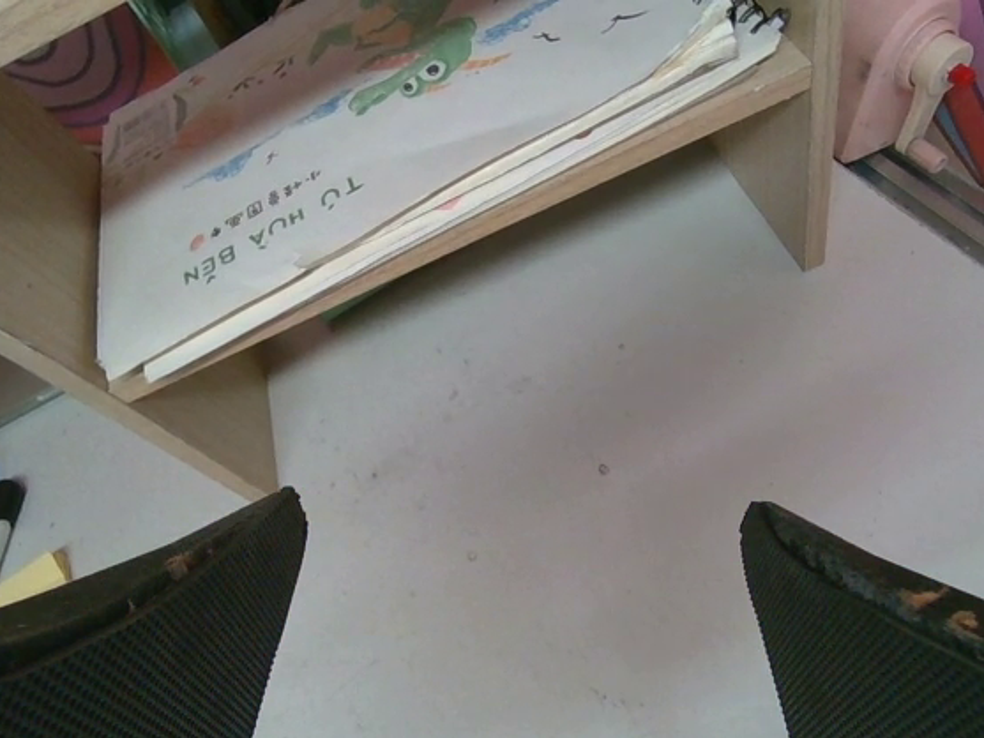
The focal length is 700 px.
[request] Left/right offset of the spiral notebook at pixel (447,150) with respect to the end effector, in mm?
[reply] That's 32 millimeters to the left.
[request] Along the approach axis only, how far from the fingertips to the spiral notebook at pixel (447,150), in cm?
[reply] Approx. 17.6 centimeters.
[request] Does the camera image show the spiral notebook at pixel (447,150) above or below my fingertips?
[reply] In the camera image, the spiral notebook at pixel (447,150) is above the fingertips.
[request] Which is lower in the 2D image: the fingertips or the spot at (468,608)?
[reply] In the 2D image, the spot at (468,608) appears lower than the fingertips.
